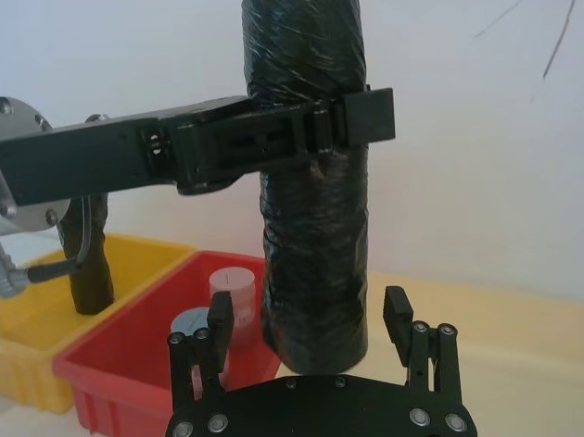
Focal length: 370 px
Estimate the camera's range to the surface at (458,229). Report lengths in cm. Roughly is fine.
45

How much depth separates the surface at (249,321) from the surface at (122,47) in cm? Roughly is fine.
11

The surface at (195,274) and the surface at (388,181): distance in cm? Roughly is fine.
28

